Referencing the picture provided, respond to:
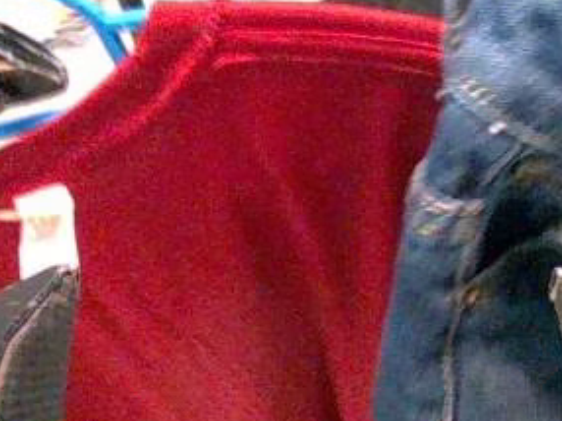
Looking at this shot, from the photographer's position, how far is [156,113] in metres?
0.318

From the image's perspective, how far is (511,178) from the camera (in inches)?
9.18

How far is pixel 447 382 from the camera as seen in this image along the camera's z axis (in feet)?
0.943

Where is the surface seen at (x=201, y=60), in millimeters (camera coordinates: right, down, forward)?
(-31, -59, 309)

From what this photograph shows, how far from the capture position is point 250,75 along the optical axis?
0.321 m

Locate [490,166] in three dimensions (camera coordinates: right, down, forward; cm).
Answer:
(6.0, -1.3, 23.0)

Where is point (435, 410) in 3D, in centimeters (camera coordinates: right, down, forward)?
(5.6, 7.2, 29.4)

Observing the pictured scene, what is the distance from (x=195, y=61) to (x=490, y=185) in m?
0.130

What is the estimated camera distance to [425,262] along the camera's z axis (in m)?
0.264

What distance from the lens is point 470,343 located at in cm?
27.7

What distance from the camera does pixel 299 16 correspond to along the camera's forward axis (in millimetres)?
314

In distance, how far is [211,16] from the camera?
30.3 centimetres

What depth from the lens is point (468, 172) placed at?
0.235 metres
